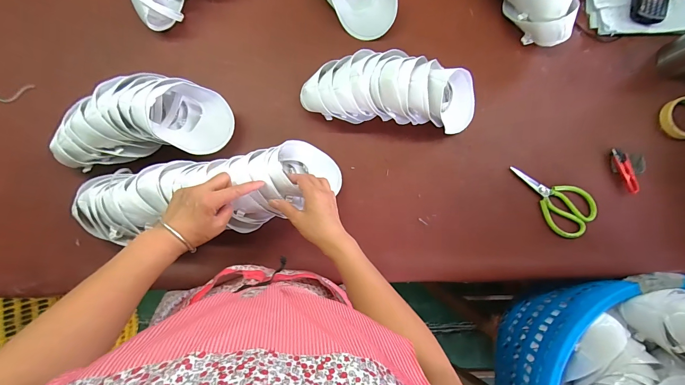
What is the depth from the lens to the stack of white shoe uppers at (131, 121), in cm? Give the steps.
Opposite edges: (50, 142), (234, 115)
Physical size parallel to the image plane ≈ 33.4 cm
Apparent size = √((234 − 50)² + (142 − 115)²) = 186 px
Focal length ≈ 310 px
Distance from the camera = focal length × physical size / apparent size = 310 × 33.4 / 186 = 55.7 cm
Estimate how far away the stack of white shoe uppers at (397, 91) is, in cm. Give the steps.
Opposite edges: (303, 84), (474, 103)
Physical size parallel to the image plane ≈ 33.3 cm
Apparent size = √((474 − 303)² + (103 − 84)²) = 172 px
Distance from the camera = focal length × physical size / apparent size = 310 × 33.3 / 172 = 60.0 cm
